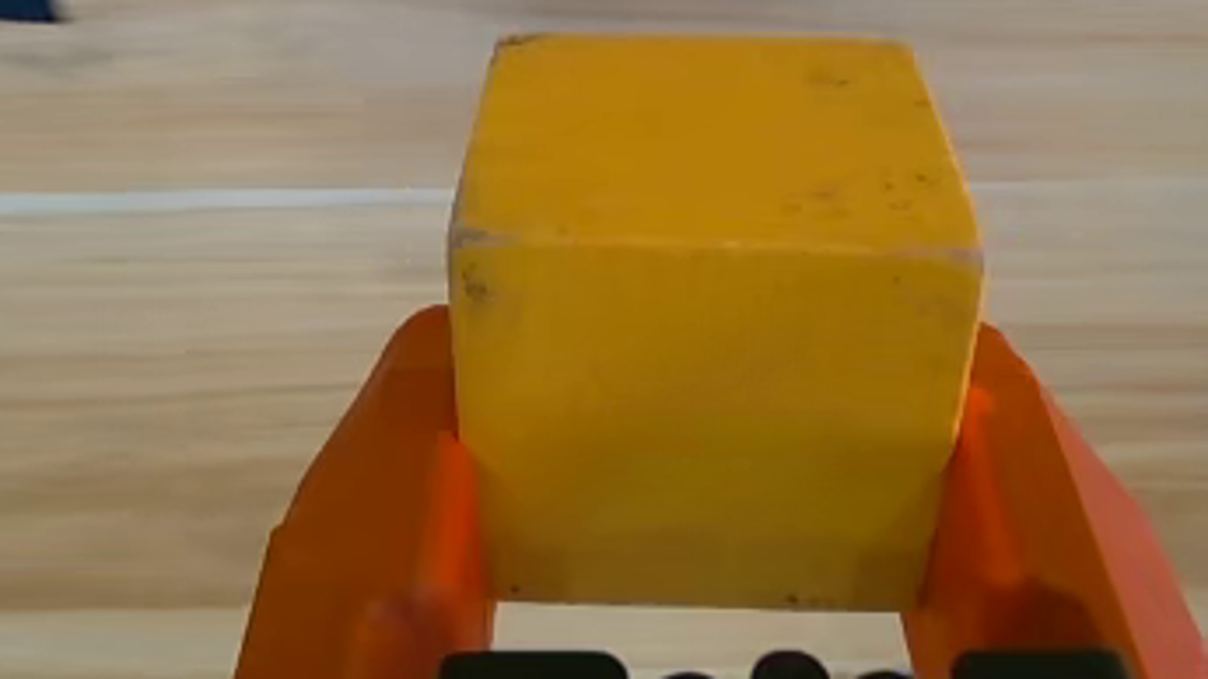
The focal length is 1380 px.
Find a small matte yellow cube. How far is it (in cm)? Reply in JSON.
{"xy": [716, 264], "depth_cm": 10.9}
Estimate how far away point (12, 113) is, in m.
0.20
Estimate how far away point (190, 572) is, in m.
0.25
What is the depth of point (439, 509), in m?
0.11
